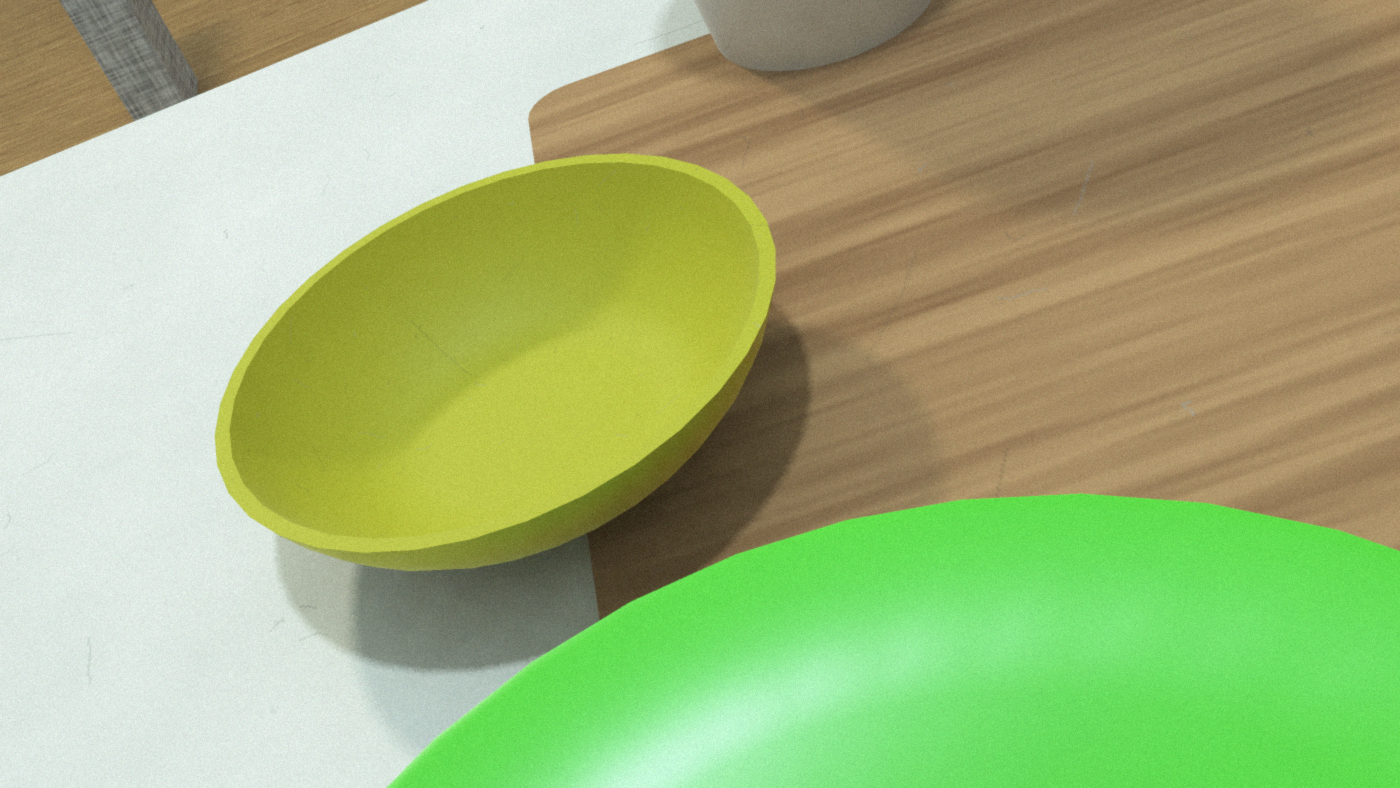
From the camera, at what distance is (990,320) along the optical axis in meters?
0.289

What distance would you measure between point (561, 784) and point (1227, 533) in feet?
0.328

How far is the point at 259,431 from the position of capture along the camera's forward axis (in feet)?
0.959

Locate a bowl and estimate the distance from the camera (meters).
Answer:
(501, 364), 0.319 meters

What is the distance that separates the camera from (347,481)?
29.6 centimetres

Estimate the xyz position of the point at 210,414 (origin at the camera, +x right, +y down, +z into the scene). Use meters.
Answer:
(-0.111, 0.005, 0.347)

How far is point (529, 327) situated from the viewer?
0.323 metres

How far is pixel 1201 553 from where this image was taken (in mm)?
212

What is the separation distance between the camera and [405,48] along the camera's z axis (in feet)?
1.522

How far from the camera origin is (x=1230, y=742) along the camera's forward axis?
0.199m

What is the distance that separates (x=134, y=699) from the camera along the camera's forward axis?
0.284 metres

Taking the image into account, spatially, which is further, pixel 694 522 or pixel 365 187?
pixel 365 187

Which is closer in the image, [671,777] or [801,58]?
[671,777]

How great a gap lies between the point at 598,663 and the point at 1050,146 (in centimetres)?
16.1

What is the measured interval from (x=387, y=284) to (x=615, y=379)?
0.185ft

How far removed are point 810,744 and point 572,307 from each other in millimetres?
131

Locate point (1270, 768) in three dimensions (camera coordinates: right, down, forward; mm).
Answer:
(73, 48, 195)

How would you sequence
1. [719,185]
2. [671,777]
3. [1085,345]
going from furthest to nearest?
[719,185], [1085,345], [671,777]
